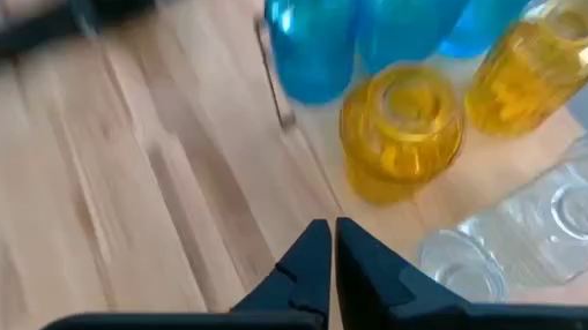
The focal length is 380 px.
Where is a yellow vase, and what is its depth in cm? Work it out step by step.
Location: (543, 61)
Endpoints: (508, 32), (568, 99)
Apparent size = sqrt((568 - 508)^2 + (99 - 32)^2) = 90 px
Physical size: about 5.6 cm
Distance from the camera = focal length * physical size / apparent size = 380 * 5.6 / 90 = 23.6 cm
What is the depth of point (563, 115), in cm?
28.8
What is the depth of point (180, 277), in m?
0.41
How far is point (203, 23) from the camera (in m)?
0.54
